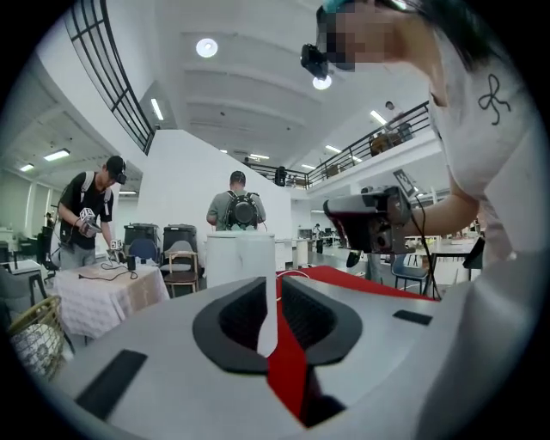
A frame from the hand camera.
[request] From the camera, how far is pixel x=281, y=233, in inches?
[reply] 127.4 in.
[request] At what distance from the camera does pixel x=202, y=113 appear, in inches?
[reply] 157.1 in.
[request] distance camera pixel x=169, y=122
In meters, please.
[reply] 3.197 m.
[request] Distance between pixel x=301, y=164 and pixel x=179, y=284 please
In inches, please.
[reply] 315.0 in.
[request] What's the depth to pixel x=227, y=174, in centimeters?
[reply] 286.7 cm.
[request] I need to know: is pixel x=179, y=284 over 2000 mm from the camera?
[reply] No.
